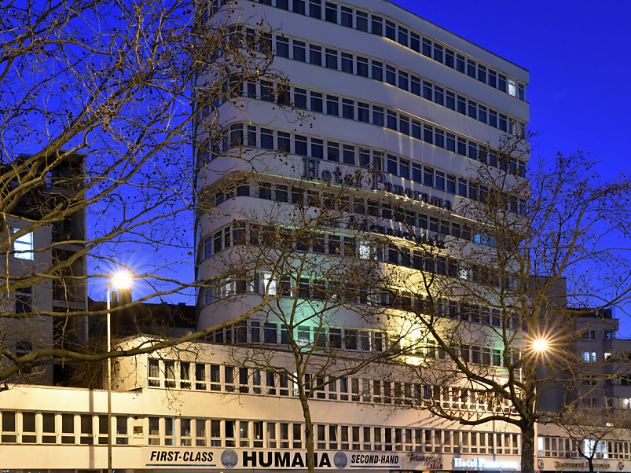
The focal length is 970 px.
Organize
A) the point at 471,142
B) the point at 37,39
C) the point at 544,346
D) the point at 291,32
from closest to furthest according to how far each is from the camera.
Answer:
the point at 37,39 < the point at 544,346 < the point at 291,32 < the point at 471,142

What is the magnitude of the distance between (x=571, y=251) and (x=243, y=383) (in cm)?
2578

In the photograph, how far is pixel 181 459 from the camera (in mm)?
51339

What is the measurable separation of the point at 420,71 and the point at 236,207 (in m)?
18.8

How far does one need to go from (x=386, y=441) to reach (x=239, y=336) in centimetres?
1268

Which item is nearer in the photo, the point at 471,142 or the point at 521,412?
the point at 521,412

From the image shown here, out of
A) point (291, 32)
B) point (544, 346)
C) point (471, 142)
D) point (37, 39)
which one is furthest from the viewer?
point (471, 142)

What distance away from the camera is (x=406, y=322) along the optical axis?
212ft

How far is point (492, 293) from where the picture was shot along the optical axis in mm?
35772

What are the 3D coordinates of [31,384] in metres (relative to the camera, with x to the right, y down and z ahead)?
(-13.76, 7.19, 46.96)

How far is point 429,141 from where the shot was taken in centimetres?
6776

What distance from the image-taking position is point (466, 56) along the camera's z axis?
72.4 metres

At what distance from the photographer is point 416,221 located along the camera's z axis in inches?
2590

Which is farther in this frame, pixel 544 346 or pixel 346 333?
pixel 346 333

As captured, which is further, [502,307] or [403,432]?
[403,432]

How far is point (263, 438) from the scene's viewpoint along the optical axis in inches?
2171

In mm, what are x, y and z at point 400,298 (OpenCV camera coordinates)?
(2867, 2083, 32749)

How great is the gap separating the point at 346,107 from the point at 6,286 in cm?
4974

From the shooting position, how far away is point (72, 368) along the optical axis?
193 ft

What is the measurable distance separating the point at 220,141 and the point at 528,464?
21720 mm

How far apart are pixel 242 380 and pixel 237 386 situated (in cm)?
53

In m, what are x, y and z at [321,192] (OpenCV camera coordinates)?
(0.19, -1.31, 28.49)

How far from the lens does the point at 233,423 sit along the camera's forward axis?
178 ft
